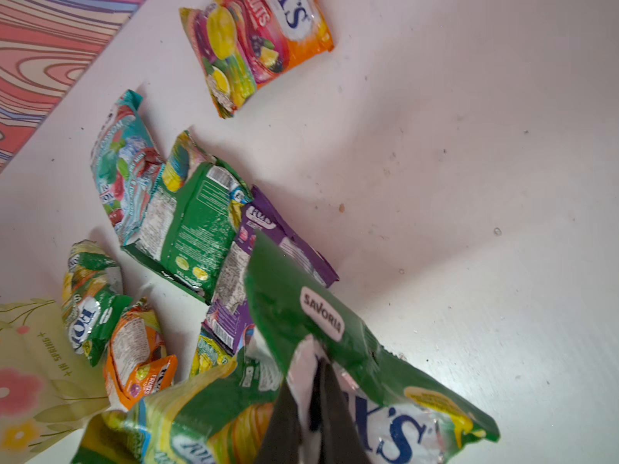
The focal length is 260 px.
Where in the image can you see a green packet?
[282, 280]

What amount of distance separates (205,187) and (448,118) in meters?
0.239

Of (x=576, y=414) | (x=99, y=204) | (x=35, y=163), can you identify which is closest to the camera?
(x=576, y=414)

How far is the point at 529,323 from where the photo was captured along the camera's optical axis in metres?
0.198

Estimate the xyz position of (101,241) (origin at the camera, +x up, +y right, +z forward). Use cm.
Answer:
(-1.4, -32.2, 39.7)

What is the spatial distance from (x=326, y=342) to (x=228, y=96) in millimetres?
257

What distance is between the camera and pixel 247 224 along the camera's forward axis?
0.267 meters

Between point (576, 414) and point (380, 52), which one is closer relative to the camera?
point (576, 414)

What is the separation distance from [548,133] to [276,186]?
0.760ft

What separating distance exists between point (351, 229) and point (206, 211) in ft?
0.505

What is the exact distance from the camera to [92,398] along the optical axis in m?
0.338

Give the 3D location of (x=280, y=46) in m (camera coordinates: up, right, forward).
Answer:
(0.165, -0.028, 0.247)

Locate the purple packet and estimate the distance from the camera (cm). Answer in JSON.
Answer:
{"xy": [266, 217], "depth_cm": 26.1}

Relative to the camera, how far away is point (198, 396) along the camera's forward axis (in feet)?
0.351

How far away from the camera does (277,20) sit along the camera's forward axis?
0.244 m

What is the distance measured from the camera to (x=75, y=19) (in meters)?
0.387

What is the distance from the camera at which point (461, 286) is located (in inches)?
8.45

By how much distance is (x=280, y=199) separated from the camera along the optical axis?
0.279 m

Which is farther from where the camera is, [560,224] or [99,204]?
[99,204]
